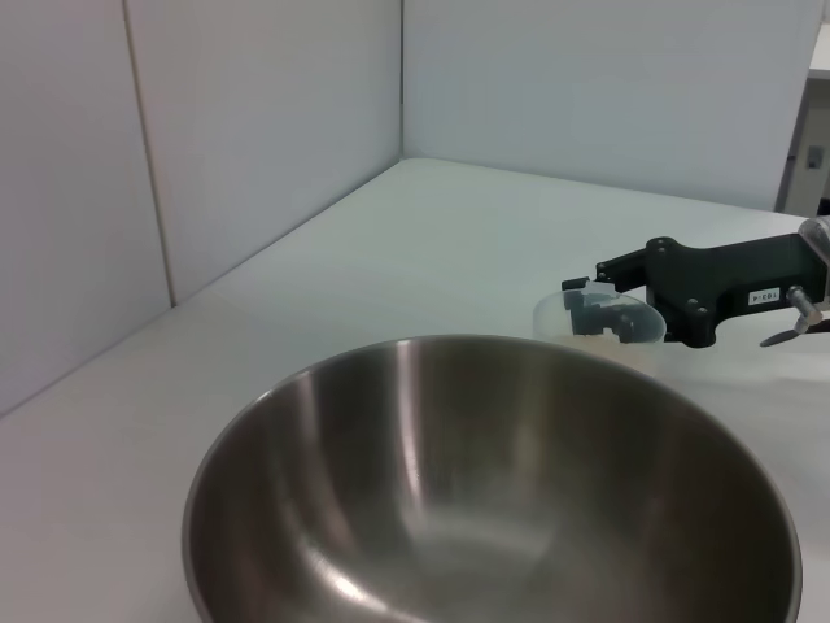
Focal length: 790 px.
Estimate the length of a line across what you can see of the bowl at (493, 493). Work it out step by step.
Physical span ≈ 22.2 cm
Edges: (195, 479), (769, 479)
Apparent span = 769 - 195 = 574 px
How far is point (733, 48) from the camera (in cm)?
71.2
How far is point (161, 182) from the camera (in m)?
0.554
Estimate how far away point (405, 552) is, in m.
0.384
